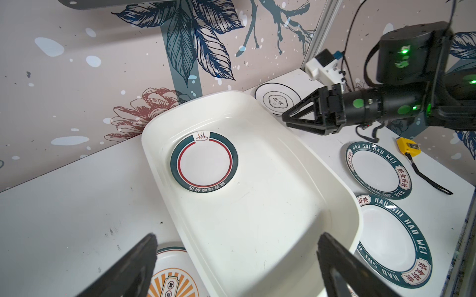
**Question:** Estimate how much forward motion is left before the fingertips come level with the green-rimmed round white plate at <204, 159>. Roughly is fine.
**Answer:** 32cm

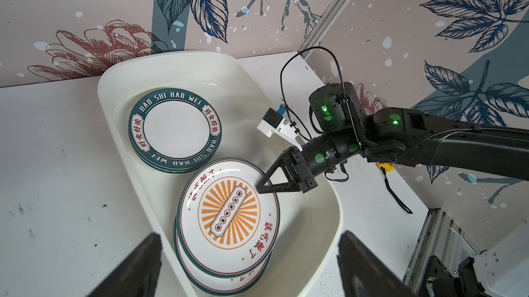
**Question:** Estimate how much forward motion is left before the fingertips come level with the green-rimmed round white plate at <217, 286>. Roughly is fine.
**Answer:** 12cm

